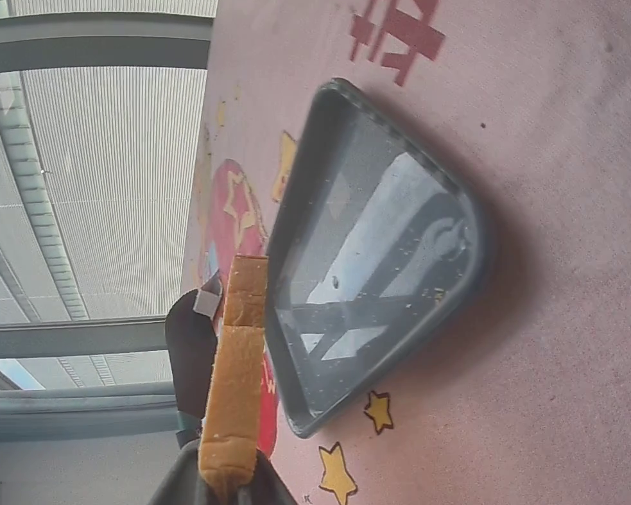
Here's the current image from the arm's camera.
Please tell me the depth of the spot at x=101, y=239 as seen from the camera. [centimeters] 103.2 centimeters
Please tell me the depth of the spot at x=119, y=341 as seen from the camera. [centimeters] 146.8 centimeters
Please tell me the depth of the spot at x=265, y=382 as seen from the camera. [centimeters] 24.9 centimeters
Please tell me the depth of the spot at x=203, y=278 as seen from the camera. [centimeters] 47.2 centimeters
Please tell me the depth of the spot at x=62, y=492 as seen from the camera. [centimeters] 223.7 centimeters
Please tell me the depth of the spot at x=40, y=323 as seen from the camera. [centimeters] 126.5 centimeters
